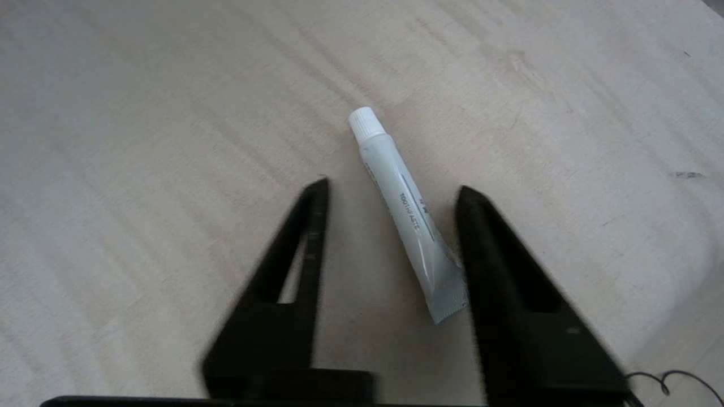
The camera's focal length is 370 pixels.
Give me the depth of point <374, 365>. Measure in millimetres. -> Around 113 millimetres
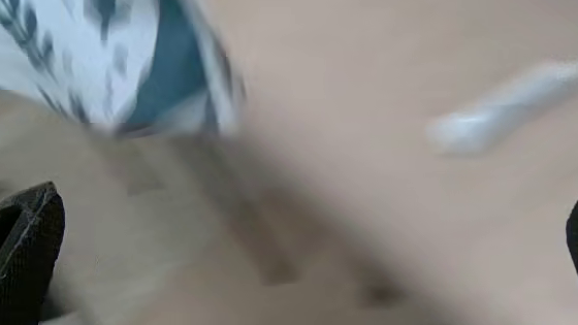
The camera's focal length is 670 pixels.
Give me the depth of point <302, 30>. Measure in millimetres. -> Around 434 millimetres
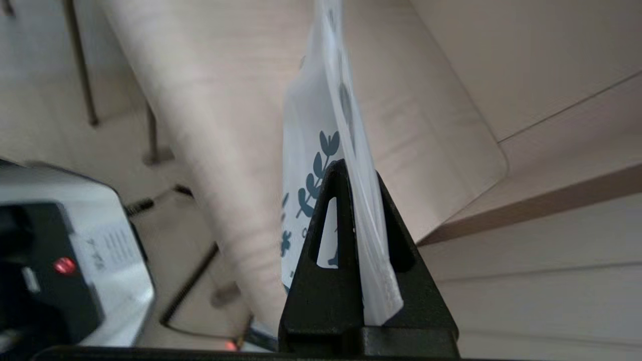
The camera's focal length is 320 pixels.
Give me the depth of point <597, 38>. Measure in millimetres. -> Around 323 millimetres
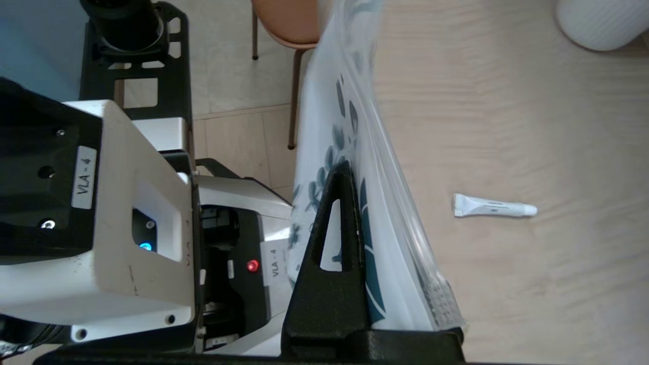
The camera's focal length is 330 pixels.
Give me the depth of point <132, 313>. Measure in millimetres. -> Around 342 millimetres
